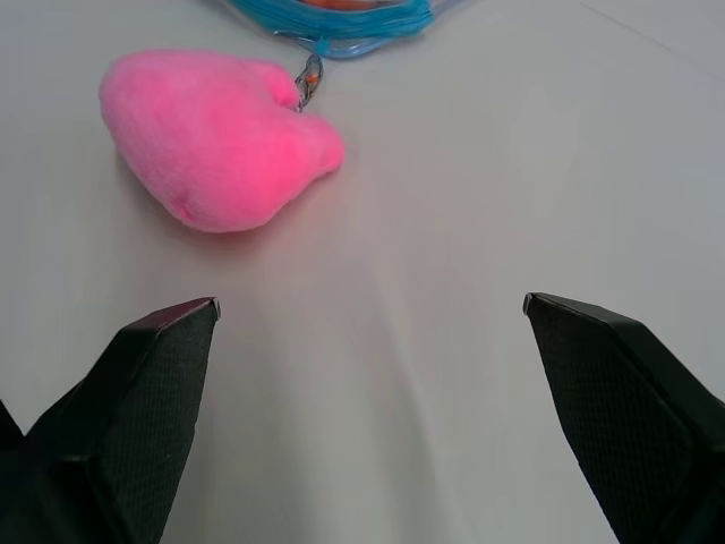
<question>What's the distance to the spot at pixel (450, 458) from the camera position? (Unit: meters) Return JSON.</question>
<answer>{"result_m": 0.163}</answer>
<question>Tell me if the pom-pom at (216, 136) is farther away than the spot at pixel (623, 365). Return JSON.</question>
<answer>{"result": true}</answer>
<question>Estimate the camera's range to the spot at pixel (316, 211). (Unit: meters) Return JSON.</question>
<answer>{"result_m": 0.216}</answer>
